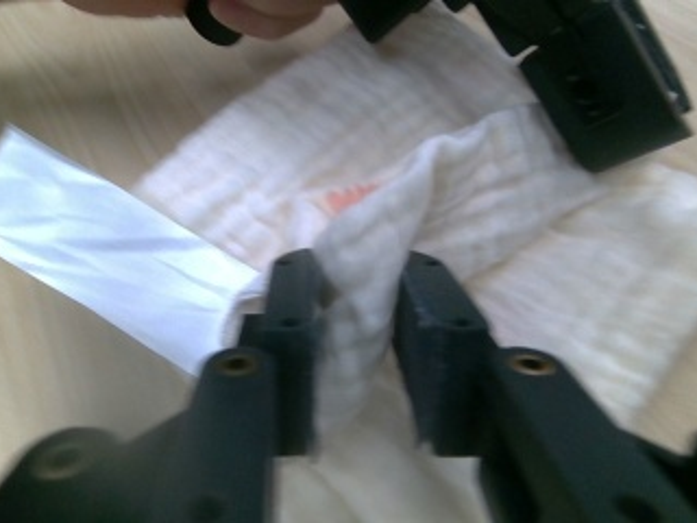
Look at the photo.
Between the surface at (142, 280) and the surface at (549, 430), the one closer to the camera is the surface at (549, 430).
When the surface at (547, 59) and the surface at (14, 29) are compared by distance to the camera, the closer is the surface at (547, 59).
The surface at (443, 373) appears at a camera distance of 7.4cm.
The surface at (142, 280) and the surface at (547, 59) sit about 12.9cm from each other.
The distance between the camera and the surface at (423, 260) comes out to 10.0cm.
